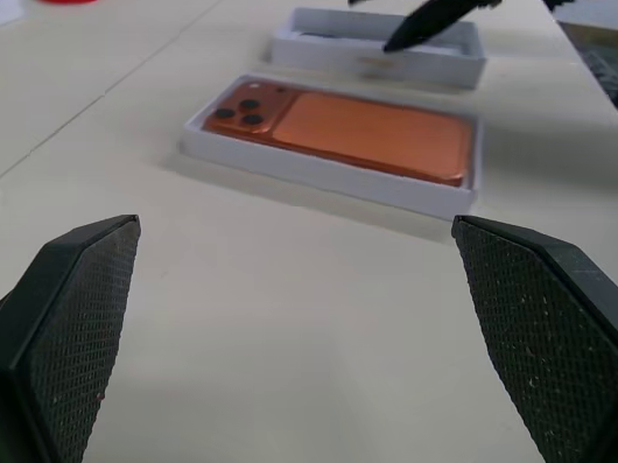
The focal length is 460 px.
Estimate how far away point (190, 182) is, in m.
0.275
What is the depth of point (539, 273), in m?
0.073
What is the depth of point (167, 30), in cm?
48.4
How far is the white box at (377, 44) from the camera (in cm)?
40.7
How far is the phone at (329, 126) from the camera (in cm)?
29.2
